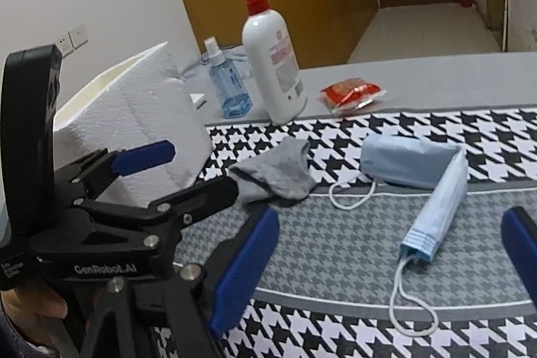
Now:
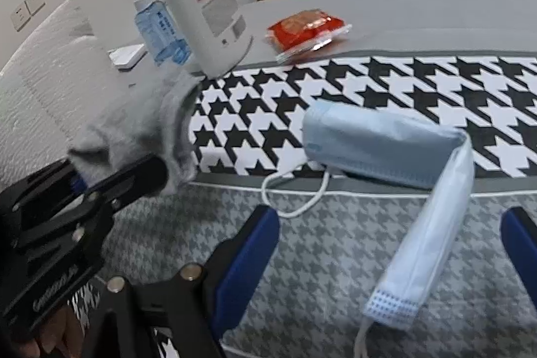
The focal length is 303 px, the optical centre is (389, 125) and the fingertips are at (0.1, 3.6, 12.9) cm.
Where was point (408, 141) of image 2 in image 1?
[428, 153]
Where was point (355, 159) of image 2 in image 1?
[395, 169]
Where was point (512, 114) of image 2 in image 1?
[497, 146]
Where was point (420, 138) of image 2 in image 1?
[435, 150]
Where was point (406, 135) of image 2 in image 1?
[427, 149]
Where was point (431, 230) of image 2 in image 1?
[442, 195]
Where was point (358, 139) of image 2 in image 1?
[397, 155]
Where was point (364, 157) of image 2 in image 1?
[400, 168]
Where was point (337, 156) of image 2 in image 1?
[383, 168]
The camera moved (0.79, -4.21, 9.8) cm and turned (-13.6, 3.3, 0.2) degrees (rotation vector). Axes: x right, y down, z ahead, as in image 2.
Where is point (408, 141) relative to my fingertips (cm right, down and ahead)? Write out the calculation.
Match in image 1: (428, 153)
Lens distortion: small
Corrected for the turn = (428, 153) rotated by (13.6, -3.3, -0.2) degrees = (410, 81)
Shift in y = 81 − 141 = -60 px
Pixels from centre = 81 − 125 = -44 px
Depth = (focal length × move down − pixels from centre × move ahead) ÷ shift = (303 × (-4.21) − (-44) × 9.8) ÷ (-60) = (-1275.63 − (-431.2)) ÷ (-60) = -844.43 ÷ (-60) = 14.1 cm
Right of the camera = (x − centre x) × depth ÷ focal length = (408 − 389) × 14.1 ÷ 303 = 0.9 cm
Down from the camera = (y − centre y) × depth ÷ focal length = (141 − 125) × 14.1 ÷ 303 = 0.7 cm
From the fingertips = (right, down, depth) − fingertips = (0.9, 0.7, 14.1) − (0.1, 3.6, 12.9) = (0.8, -2.9, 1.2) cm
Between the fingers? no
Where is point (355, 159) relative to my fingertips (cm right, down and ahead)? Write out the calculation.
Match in image 1: (395, 169)
Lens distortion: small
Corrected for the turn = (395, 169) rotated by (13.6, -3.3, -0.2) degrees = (378, 97)
Shift in y = 97 − 159 = -62 px
Pixels from centre = 97 − 125 = -28 px
Depth = (focal length × move down − pixels from centre × move ahead) ÷ shift = (303 × (-4.21) − (-28) × 9.8) ÷ (-62) = (-1275.63 − (-274.4)) ÷ (-62) = -1001.23 ÷ (-62) = 16.1 cm
Right of the camera = (x − centre x) × depth ÷ focal length = (355 − 389) × 16.1 ÷ 303 = -1.8 cm
Down from the camera = (y − centre y) × depth ÷ focal length = (159 − 125) × 16.1 ÷ 303 = 1.8 cm
From the fingertips = (right, down, depth) − fingertips = (-1.8, 1.8, 16.1) − (0.1, 3.6, 12.9) = (-1.9, -1.8, 3.2) cm
Between the fingers? no
